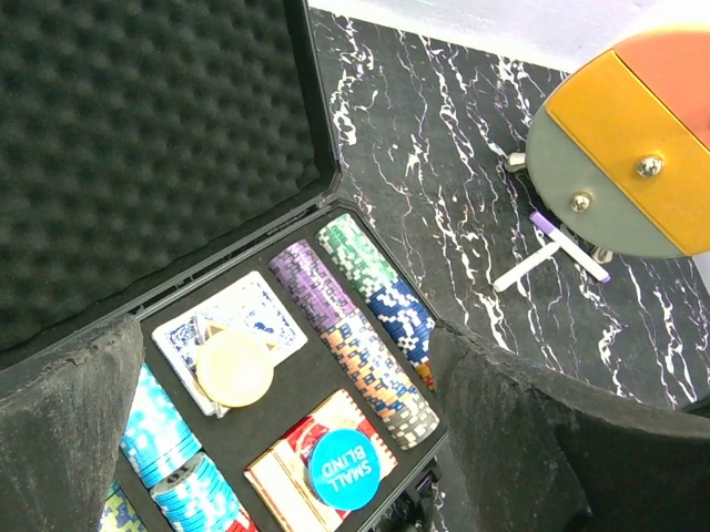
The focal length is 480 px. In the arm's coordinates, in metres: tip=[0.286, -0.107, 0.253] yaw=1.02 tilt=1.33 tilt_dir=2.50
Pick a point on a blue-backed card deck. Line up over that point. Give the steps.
Blue-backed card deck: pixel (246, 307)
Spot straight below the gripper: (182, 412)
Gap right in the image ≈ 0.037 m
Gap up in the image ≈ 0.074 m
Image right, in the arm's axes = (cos(yaw), sin(yaw)) = (cos(1.02), sin(1.02)) = (0.523, 0.852)
Image up, in the arm's axes = (-sin(yaw), cos(yaw)) = (-0.852, 0.523)
Move = gap right × image right + gap up × image up = 0.037 × (0.523, 0.852) + 0.074 × (-0.852, 0.523) = (-0.044, 0.070) m
New position = tip + move = (0.286, -0.107) + (-0.044, 0.070) = (0.242, -0.037) m
Distance to move = √((-0.044)² + 0.070²) = 0.083 m
Lined up before the move (within 0.02 m)? 0.083 ≥ 0.02, so no
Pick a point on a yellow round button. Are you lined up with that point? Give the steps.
Yellow round button: pixel (233, 357)
Spot straight below the gripper: (182, 412)
Gap right in the image ≈ 0.025 m
Gap up in the image ≈ 0.033 m
Image right, in the arm's axes = (cos(yaw), sin(yaw)) = (cos(1.02), sin(1.02)) = (0.523, 0.852)
Image up, in the arm's axes = (-sin(yaw), cos(yaw)) = (-0.852, 0.523)
Move = gap right × image right + gap up × image up = 0.025 × (0.523, 0.852) + 0.033 × (-0.852, 0.523) = (-0.015, 0.039) m
New position = tip + move = (0.286, -0.107) + (-0.015, 0.039) = (0.271, -0.068) m
Distance to move = √((-0.015)² + 0.039²) = 0.042 m
Lined up (within 0.02 m)? 0.042 ≥ 0.02, so no
